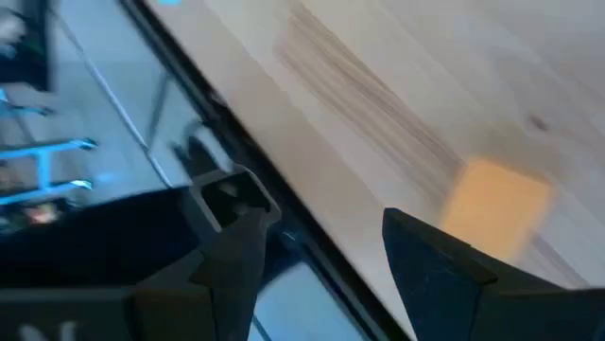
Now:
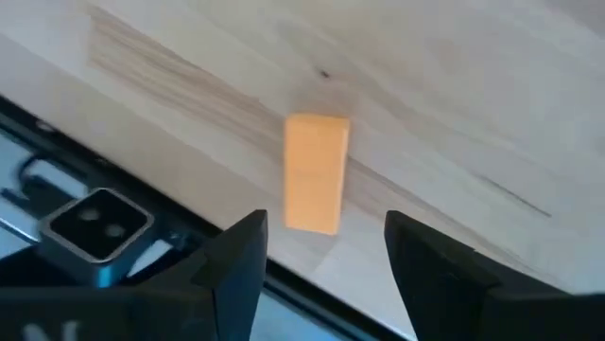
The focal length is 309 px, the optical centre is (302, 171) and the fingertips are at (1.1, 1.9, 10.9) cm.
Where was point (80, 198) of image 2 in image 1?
[225, 171]
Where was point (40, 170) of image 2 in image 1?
[202, 134]
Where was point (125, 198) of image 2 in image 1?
[260, 183]
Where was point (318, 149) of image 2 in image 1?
[495, 209]
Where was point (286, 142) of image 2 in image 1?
[457, 191]
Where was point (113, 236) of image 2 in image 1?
[238, 213]
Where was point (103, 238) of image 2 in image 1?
[230, 211]
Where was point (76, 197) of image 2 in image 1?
[220, 167]
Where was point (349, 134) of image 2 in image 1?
[543, 204]
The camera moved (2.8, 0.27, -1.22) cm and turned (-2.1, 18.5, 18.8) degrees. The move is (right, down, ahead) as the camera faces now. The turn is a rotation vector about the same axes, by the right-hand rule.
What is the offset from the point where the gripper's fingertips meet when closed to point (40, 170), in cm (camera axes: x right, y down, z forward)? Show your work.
In image 1: (202, 134)
Lens distortion: small, but the parallax is too slight for a reliable depth
Depth ≈ 20.9 cm
Right of the camera ≈ -18.0 cm
Down from the camera ≈ -0.1 cm
From the fingertips = (right, down, depth) − fingertips = (-18.0, -0.1, 20.9) − (1.1, 1.9, 10.9) = (-19.1, -2.0, 10.0) cm
Between the fingers? no
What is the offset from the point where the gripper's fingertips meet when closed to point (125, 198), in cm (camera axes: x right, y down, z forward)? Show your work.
In image 1: (260, 183)
Lens distortion: small, but the parallax is too slight for a reliable depth
Depth ≈ 19.8 cm
Right of the camera ≈ -11.5 cm
Down from the camera ≈ 1.7 cm
From the fingertips = (right, down, depth) − fingertips = (-11.5, 1.7, 19.8) − (1.1, 1.9, 10.9) = (-12.6, -0.2, 8.9) cm
Between the fingers? no
